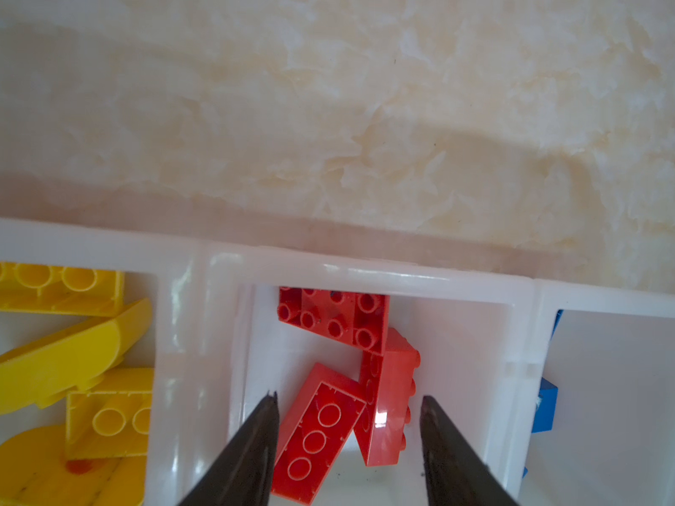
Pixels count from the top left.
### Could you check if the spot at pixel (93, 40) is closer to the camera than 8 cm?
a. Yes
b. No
b

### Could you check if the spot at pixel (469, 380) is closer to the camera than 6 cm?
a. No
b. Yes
a

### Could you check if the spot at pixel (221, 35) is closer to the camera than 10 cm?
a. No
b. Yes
a

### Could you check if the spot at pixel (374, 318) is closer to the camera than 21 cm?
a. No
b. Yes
b

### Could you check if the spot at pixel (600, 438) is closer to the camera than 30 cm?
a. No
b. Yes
b

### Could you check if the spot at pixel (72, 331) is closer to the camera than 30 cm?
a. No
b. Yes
b

